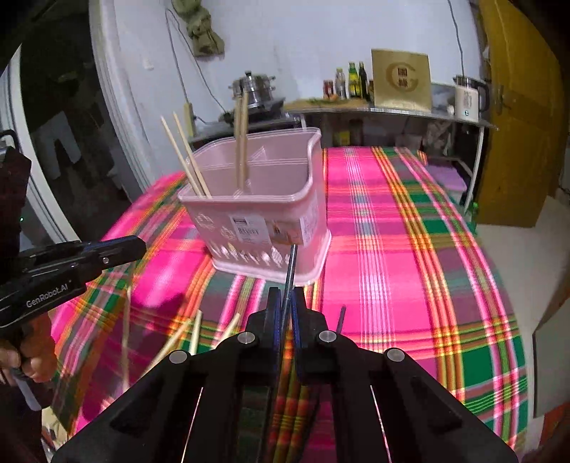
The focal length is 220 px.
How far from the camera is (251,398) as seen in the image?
153mm

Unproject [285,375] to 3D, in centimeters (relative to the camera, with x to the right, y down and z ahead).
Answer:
(0.1, 11.9, 16.6)

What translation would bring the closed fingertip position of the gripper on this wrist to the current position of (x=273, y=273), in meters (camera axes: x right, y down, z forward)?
(-0.012, 0.002, 0.117)

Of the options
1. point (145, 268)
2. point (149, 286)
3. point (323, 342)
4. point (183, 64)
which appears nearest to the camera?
point (323, 342)

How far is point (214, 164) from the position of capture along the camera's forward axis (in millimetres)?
259

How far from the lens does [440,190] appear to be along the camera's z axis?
31.3cm

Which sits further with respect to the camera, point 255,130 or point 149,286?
point 255,130

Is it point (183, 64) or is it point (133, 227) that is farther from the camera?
point (183, 64)

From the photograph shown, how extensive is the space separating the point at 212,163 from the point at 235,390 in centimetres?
25.9

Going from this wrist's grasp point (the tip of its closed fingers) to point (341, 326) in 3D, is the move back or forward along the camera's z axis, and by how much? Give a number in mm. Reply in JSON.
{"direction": "forward", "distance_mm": 61}

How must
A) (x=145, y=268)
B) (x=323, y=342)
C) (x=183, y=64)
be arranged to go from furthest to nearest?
(x=183, y=64), (x=145, y=268), (x=323, y=342)

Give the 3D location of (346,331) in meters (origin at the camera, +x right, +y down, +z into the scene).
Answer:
(0.059, 0.086, 0.186)

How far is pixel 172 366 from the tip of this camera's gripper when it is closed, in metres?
0.080

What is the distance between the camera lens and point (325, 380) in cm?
6.5

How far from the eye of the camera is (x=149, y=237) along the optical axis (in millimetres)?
377

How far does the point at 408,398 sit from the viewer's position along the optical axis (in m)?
0.045

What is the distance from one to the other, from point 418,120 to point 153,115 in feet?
5.223

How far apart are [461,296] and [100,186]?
3.523m

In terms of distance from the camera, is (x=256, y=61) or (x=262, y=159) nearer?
(x=262, y=159)

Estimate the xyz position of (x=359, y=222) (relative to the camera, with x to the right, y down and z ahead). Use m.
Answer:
(0.107, -0.023, 0.295)

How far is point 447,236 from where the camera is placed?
23.6 centimetres

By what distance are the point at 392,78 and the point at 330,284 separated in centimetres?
103.1

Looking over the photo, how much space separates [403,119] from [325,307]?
1.432m

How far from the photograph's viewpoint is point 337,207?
1.087ft

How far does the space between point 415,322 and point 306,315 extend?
0.485 ft

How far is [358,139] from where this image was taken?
1.261 metres

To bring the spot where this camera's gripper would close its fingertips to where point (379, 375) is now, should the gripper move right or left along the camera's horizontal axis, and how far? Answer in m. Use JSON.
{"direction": "right", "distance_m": 0.034}
